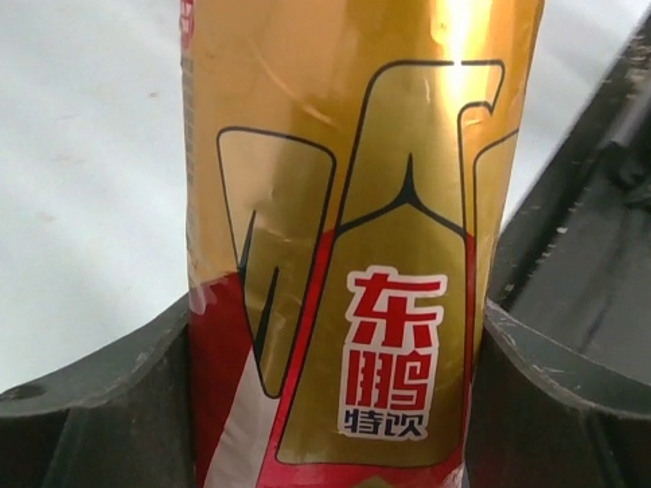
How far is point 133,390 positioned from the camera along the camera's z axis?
0.281 feet

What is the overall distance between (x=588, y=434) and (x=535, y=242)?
35.2 cm

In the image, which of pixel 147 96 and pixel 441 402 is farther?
pixel 147 96

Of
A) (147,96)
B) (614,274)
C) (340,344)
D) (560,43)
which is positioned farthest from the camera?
(560,43)

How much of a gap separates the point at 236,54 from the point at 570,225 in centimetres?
37.3

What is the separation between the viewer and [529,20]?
0.08 meters

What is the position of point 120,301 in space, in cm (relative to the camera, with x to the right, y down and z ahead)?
(-12.5, 3.5, 32.5)

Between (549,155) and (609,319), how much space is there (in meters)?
0.13

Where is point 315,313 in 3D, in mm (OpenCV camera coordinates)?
(-2, 12, 90)

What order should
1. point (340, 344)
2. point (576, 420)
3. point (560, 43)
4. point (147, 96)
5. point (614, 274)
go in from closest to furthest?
point (576, 420) → point (340, 344) → point (147, 96) → point (614, 274) → point (560, 43)

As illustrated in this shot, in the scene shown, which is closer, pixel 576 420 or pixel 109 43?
pixel 576 420

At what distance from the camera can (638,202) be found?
40.6cm

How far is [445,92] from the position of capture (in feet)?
0.25

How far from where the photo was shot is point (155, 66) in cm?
36.3

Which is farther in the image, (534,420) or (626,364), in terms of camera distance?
(626,364)

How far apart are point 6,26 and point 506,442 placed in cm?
39.8

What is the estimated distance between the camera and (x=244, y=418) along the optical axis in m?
0.10

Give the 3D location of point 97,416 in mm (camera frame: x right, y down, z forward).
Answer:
(-32, 24, 74)

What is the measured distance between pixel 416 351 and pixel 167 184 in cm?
28.5

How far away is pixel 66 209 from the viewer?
331 mm

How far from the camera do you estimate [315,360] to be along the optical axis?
9.4cm

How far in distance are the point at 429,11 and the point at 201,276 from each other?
0.06 m

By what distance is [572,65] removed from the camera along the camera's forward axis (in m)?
0.43
